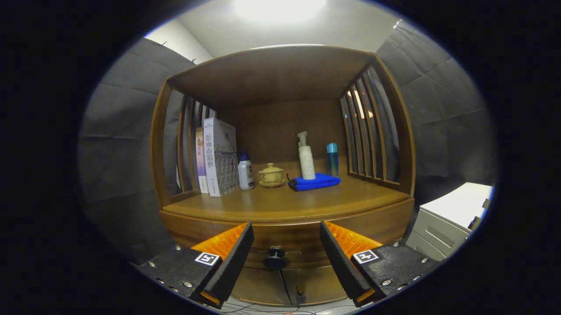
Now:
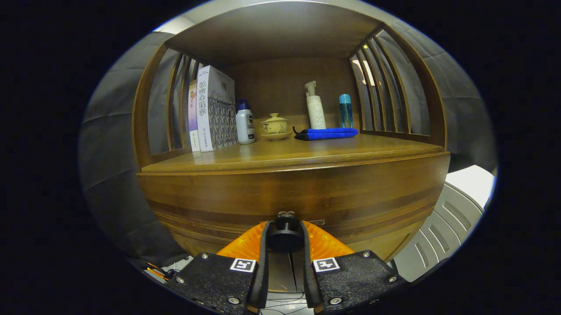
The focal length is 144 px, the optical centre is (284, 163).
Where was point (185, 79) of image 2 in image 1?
[192, 124]
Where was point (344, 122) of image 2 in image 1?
[330, 169]
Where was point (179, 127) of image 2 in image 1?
[189, 171]
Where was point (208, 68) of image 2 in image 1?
[212, 120]
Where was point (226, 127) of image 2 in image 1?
[230, 174]
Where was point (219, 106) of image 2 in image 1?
[224, 157]
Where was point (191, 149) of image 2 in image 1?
[200, 191]
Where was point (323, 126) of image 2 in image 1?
[312, 174]
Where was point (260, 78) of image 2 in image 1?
[258, 125]
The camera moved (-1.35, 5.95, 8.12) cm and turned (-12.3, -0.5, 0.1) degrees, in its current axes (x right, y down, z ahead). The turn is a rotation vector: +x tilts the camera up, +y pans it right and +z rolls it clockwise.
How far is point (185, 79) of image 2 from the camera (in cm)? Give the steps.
In image 1: (192, 124)
Lens distortion: too large to triangulate
Estimated depth: about 25.7 cm
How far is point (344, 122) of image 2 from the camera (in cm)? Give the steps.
In image 1: (330, 169)
Lens distortion: too large to triangulate
Estimated depth: about 37.9 cm
